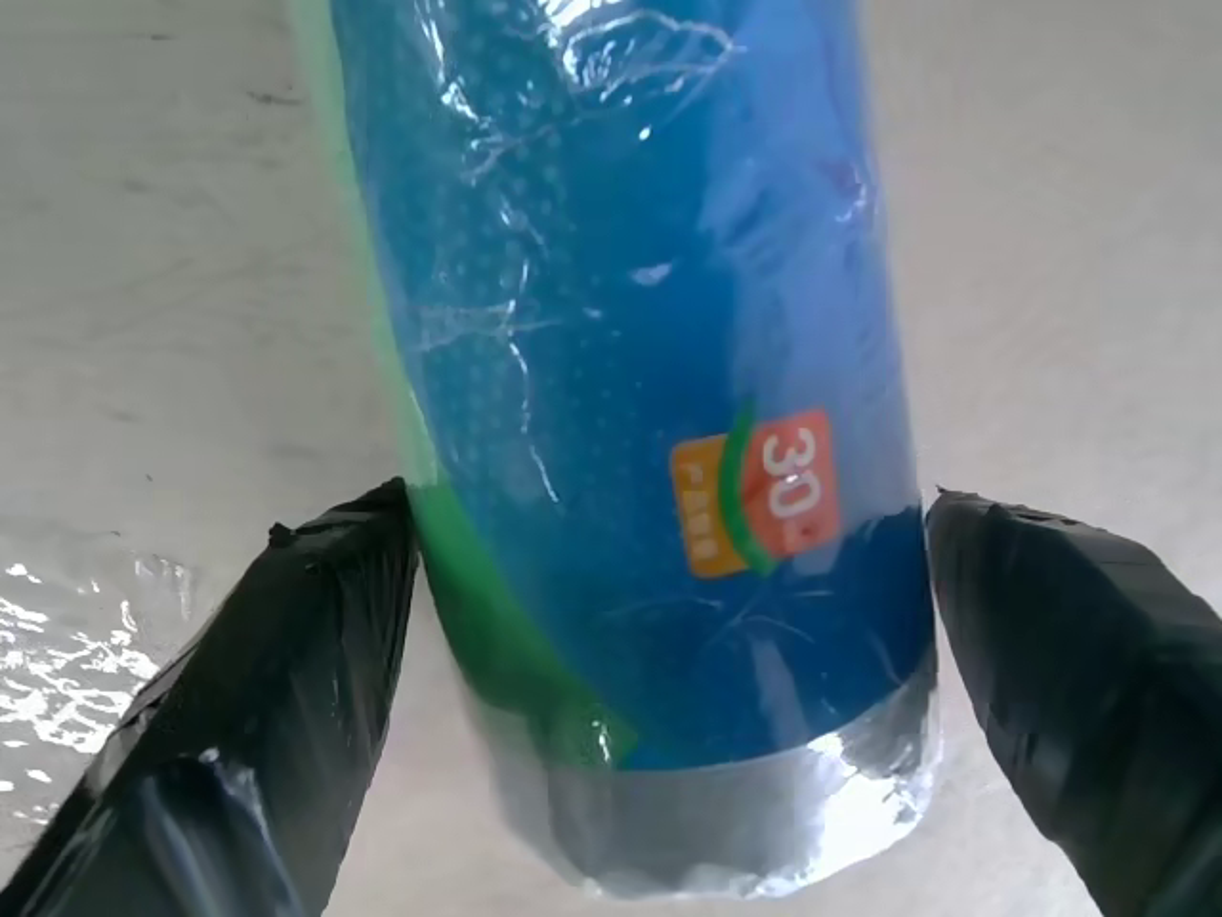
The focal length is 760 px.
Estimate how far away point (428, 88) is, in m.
0.062
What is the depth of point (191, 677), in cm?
6.1
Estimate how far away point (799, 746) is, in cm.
7.5
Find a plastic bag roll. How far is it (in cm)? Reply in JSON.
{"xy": [621, 195], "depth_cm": 6.3}
